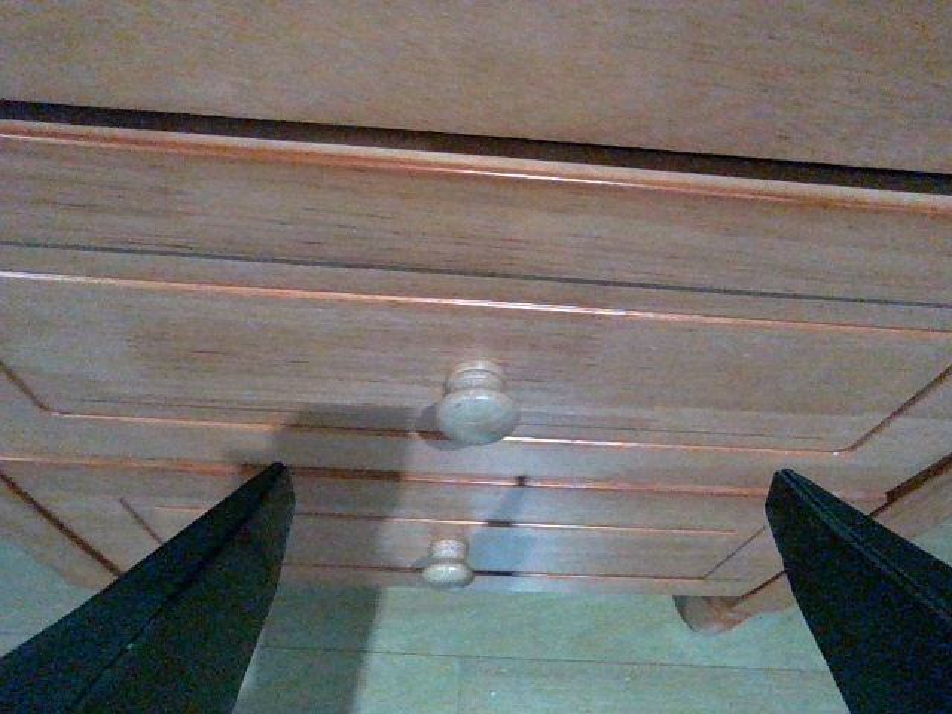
Please report the distance between the lens and the closed drawer @ [225, 342]. No need to be exact.
About 156 millimeters.
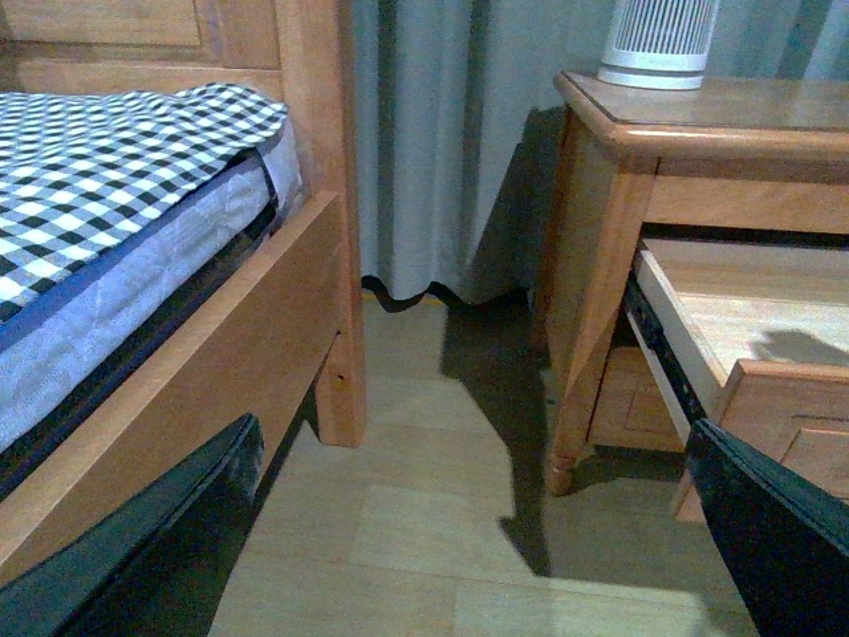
Please report the distance between the lens and the checked sheet @ [106, 159]. No need to be exact.
About 306 millimeters.
